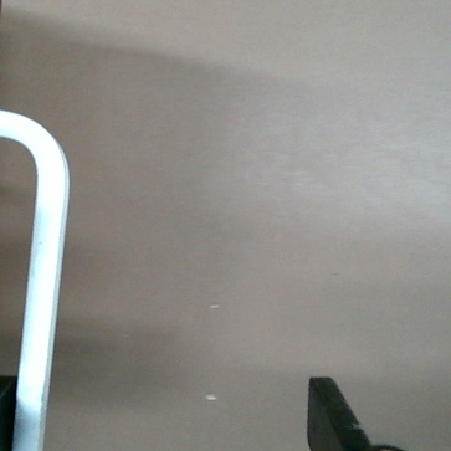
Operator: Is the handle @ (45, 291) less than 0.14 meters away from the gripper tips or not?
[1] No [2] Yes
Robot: [2]
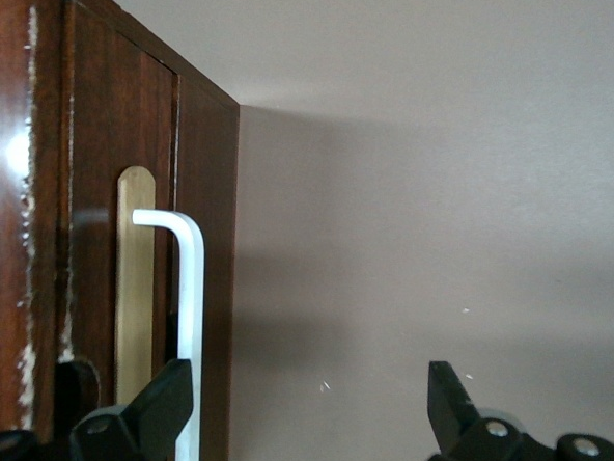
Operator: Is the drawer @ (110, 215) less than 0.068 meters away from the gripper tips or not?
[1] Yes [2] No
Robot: [2]
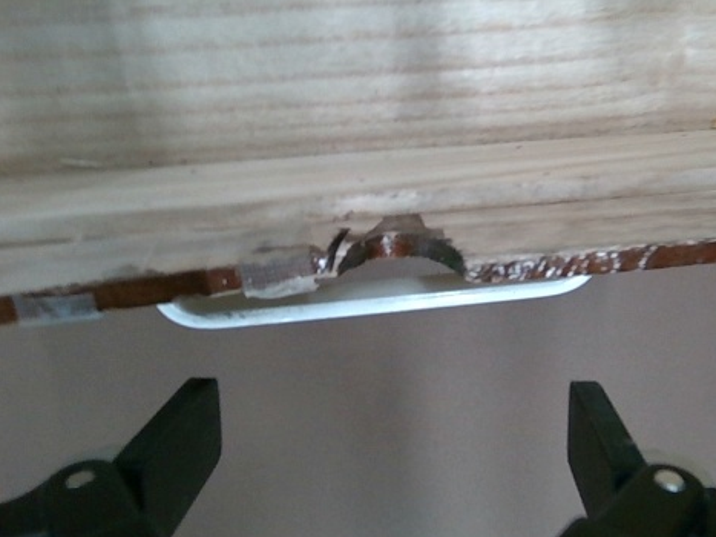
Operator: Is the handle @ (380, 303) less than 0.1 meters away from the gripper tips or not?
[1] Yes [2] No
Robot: [1]
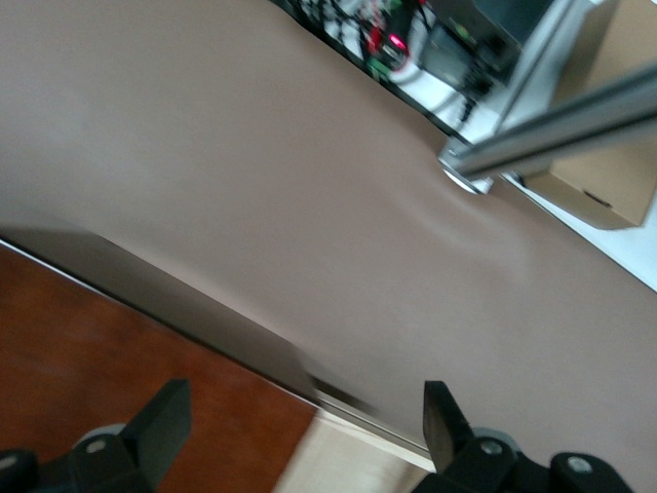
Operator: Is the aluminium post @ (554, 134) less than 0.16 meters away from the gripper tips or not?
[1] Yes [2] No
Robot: [2]
